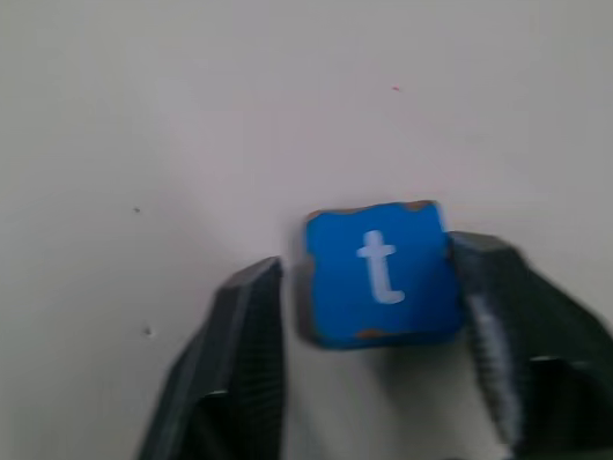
nearer to lens (the spot at <216, 302> / the spot at <292, 378>): the spot at <216, 302>
viewer distance to the spot at <322, 282>: 4.0 in
the spot at <184, 240> distance from viewpoint: 4.7 in
